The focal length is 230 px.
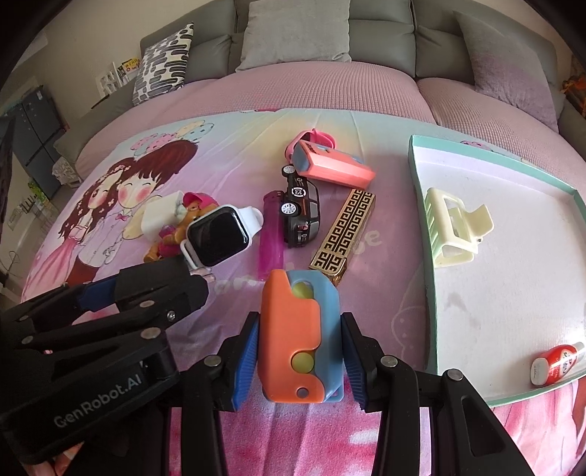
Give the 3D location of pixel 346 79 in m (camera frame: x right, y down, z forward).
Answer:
(0.121, -0.376, 0.431)

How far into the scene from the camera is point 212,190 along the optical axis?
0.746 feet

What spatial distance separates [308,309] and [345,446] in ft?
0.28

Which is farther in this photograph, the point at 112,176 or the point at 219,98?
the point at 219,98

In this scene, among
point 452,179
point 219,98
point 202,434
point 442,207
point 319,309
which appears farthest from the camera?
point 219,98

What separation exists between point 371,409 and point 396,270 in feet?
0.34

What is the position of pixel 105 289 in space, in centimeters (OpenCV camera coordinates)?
(-12.7, 3.1, 11.3)

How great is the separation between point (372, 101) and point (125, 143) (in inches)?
22.28

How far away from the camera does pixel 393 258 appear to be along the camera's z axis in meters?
0.15

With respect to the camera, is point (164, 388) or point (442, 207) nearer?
point (164, 388)

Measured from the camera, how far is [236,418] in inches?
4.01

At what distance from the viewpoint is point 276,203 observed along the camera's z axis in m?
0.19

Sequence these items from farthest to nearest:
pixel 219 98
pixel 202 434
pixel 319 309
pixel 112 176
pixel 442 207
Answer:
pixel 219 98 → pixel 112 176 → pixel 442 207 → pixel 319 309 → pixel 202 434

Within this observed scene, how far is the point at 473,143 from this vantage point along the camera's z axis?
0.753ft

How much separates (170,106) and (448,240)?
866 millimetres

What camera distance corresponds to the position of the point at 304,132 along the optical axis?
0.24 m

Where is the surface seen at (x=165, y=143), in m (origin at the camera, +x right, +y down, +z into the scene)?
(-0.227, -0.174, 0.338)

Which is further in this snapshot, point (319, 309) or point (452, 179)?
point (452, 179)

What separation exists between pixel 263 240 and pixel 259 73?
2.106 feet

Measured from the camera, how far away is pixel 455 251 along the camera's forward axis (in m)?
0.13

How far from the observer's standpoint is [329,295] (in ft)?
0.37

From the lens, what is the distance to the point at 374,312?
132 mm
